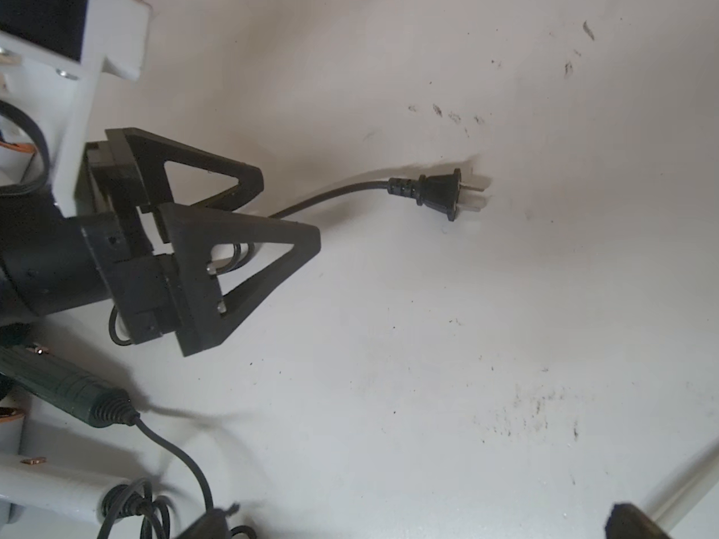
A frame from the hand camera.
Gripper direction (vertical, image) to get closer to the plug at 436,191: up.
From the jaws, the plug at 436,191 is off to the right as seen in the photo.
